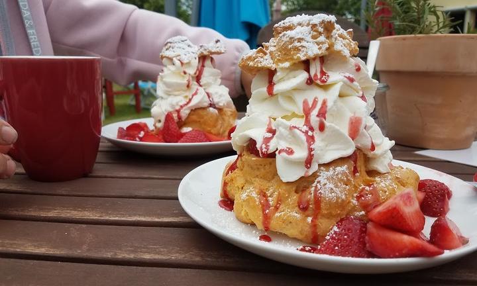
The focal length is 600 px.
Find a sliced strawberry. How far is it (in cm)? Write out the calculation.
Location: (397, 243)
Opposite edges: (366, 236), (442, 253)
Apparent size = √((442 − 366)² + (253 − 236)²) = 78 px
Physical size ≈ 3.8 cm
Depth = focal length × physical size / apparent size = 600 × 3.8 / 78 = 29.2 cm
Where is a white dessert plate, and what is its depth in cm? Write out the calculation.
Location: (161, 146)
Opposite edges: (101, 133), (231, 149)
Apparent size = √((231 − 101)² + (149 − 133)²) = 131 px
Physical size ≈ 10.9 cm
Depth = focal length × physical size / apparent size = 600 × 10.9 / 131 = 49.9 cm
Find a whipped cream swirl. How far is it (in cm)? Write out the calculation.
Location: (314, 116)
Opposite edges: (238, 122), (370, 113)
Apparent size = √((370 − 238)² + (122 − 113)²) = 132 px
Physical size ≈ 7.9 cm
Depth = focal length × physical size / apparent size = 600 × 7.9 / 132 = 35.9 cm
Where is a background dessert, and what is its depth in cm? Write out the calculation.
Location: (193, 89)
Opposite edges: (175, 37), (208, 132)
Apparent size = √((208 − 175)² + (132 − 37)²) = 101 px
Physical size ≈ 10.5 cm
Depth = focal length × physical size / apparent size = 600 × 10.5 / 101 = 62.4 cm
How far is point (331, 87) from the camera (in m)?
0.361
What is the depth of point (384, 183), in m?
0.353
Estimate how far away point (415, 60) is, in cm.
53.8
